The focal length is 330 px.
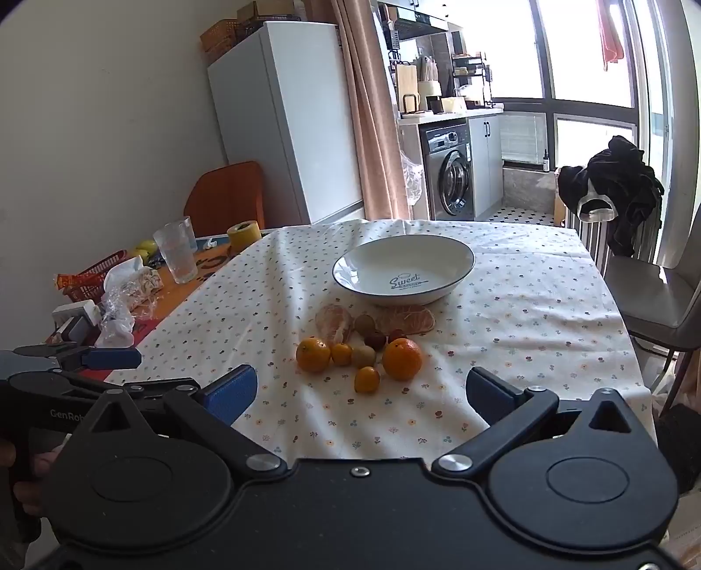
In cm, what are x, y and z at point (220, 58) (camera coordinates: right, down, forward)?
(-62.8, -103.6, 109.6)

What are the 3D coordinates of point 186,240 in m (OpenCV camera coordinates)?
(-0.379, -0.107, 0.639)

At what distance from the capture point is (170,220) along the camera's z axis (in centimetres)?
132.9

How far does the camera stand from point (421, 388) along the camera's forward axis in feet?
1.027

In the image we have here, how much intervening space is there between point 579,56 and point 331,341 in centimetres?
287.7

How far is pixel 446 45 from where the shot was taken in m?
2.277

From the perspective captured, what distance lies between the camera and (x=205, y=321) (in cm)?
48.9

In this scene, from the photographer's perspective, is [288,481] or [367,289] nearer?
[288,481]

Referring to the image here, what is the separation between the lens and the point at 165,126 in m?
1.172

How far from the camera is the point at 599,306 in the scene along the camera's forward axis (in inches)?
13.96

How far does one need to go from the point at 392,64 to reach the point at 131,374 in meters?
1.876

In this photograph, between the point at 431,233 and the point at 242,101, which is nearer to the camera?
the point at 431,233

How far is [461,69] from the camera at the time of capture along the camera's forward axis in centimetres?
232.5

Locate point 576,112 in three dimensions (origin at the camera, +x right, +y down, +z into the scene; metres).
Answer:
(1.765, -1.447, 1.934)

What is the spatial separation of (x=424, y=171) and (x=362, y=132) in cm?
54.1

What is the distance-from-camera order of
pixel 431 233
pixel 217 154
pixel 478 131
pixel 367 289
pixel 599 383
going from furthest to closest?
pixel 478 131 > pixel 217 154 > pixel 431 233 > pixel 367 289 > pixel 599 383

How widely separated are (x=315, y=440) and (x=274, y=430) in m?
0.051

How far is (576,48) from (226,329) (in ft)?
9.720

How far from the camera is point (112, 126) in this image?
97.8 centimetres

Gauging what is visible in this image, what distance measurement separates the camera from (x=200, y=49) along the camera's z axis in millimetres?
1137

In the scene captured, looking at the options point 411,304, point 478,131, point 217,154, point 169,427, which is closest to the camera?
point 169,427

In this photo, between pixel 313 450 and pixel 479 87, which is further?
pixel 479 87

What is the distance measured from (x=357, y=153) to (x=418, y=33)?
1.483m
